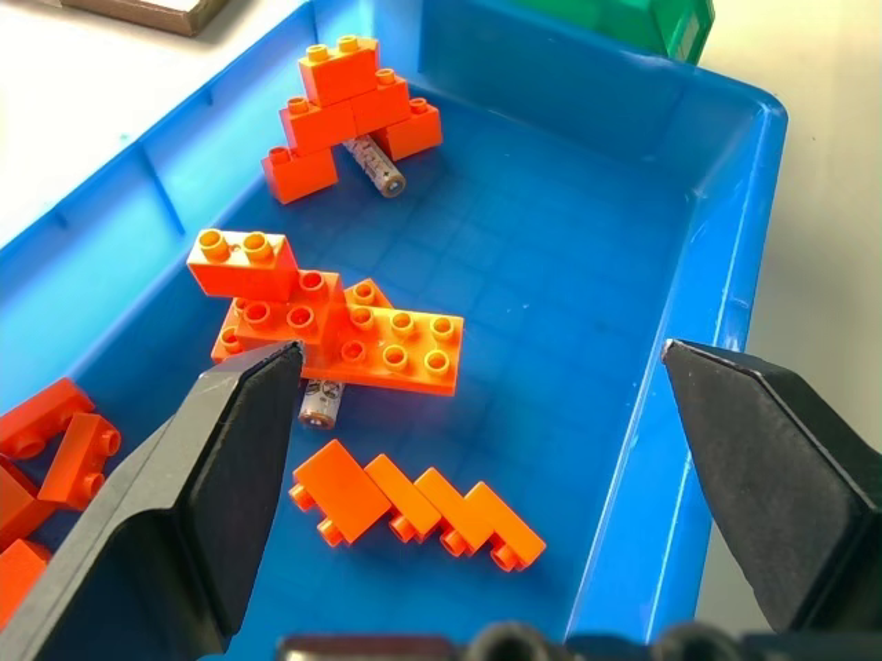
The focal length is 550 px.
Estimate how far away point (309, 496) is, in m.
0.171
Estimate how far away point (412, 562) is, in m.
0.174
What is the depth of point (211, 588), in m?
0.065
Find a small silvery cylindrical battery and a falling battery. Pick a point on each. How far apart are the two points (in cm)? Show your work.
Small silvery cylindrical battery: pixel (323, 395), depth ~ 18.9 cm
Falling battery: pixel (390, 182), depth ~ 24.4 cm
Difference in the image plane ~ 9.1 cm
Depth difference = 24.4 - 18.9 = 5.5 cm
Straight-line distance = sqrt(difference in the image plane**2 + depth difference**2) = sqrt(9.1**2 + 5.5**2) = 10.6 cm
